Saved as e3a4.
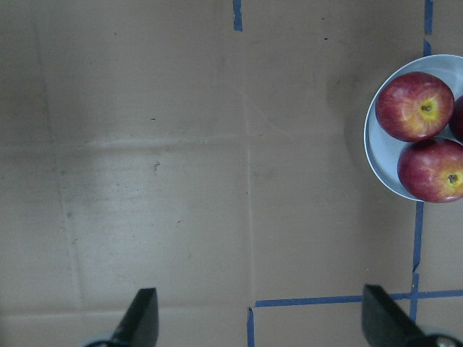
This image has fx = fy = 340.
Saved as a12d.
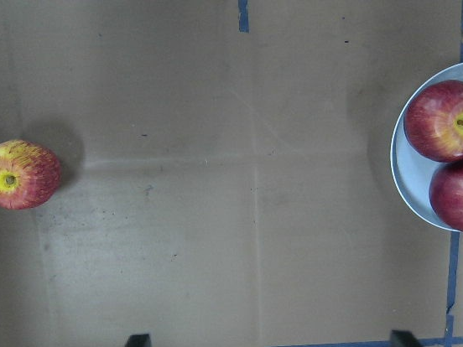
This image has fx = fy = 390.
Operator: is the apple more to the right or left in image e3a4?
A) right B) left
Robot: A
